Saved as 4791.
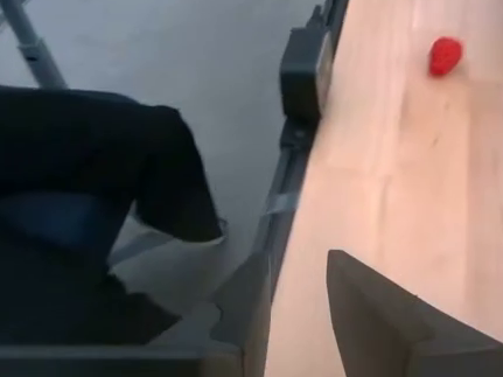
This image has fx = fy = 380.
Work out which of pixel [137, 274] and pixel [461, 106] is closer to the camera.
pixel [461, 106]
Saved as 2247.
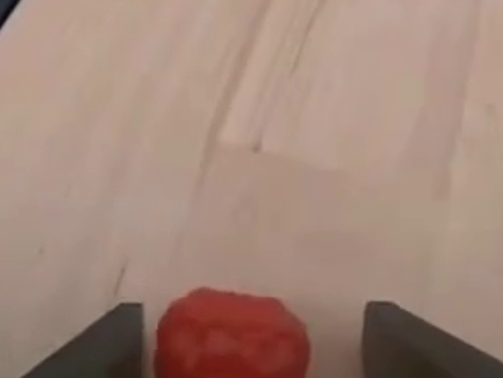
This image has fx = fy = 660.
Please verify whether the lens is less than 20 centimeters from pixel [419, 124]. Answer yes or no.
yes
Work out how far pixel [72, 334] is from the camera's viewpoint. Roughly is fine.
9 centimeters
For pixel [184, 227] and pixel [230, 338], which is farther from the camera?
pixel [184, 227]
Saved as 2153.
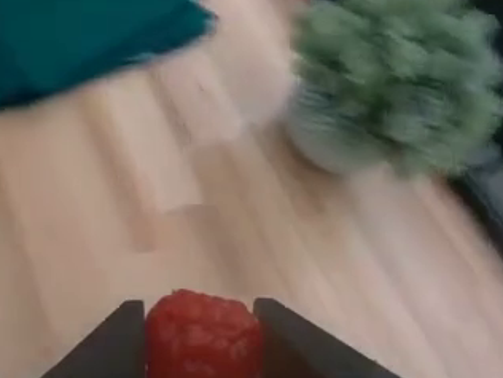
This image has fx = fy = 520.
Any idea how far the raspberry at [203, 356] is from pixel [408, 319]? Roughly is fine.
33 centimeters
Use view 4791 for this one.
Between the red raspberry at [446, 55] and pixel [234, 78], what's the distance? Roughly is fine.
128 centimeters
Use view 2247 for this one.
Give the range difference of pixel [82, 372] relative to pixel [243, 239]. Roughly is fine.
-3 centimeters
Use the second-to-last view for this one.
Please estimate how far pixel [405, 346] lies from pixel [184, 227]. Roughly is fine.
4 centimeters
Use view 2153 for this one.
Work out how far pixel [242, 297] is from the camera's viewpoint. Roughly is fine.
33 centimeters
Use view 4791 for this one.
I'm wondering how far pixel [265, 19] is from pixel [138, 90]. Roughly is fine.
63 centimeters
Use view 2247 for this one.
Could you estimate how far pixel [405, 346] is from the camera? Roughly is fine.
9 centimeters
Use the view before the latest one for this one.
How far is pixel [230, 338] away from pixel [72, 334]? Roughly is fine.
3 centimeters
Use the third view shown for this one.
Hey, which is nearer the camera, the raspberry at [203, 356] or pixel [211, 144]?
the raspberry at [203, 356]
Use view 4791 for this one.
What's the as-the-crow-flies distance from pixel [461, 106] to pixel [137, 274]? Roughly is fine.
102 centimeters
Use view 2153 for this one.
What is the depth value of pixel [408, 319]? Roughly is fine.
39 centimeters
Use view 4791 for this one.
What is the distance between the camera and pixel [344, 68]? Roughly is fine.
30 centimeters
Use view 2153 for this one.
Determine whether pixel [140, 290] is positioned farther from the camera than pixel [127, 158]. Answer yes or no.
no
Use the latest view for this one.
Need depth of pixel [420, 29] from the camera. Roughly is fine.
36 centimeters
